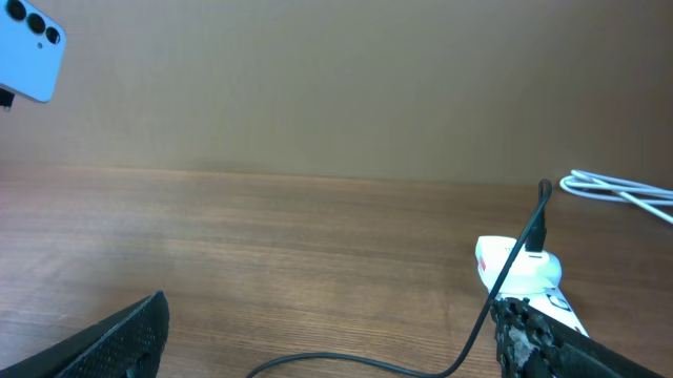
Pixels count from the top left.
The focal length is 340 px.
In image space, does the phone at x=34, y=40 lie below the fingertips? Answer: no
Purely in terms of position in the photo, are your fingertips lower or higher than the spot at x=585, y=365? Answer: higher
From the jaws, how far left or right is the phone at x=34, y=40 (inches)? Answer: 9.2 left
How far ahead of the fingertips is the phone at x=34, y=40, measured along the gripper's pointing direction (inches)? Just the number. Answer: 8.4
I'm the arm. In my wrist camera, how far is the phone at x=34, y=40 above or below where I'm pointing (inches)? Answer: 2.6 up
